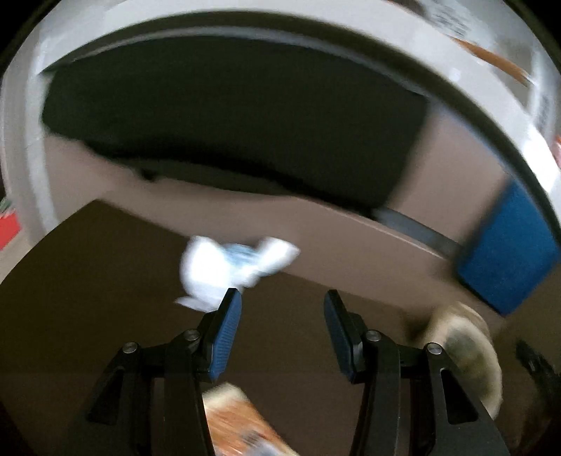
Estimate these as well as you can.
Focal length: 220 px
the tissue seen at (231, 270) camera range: 22.1 cm
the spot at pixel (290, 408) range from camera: 15.0 cm
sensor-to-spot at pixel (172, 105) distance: 16.7 cm
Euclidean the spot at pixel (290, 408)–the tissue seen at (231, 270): 15.2 cm
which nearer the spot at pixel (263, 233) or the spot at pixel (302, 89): the spot at pixel (302, 89)
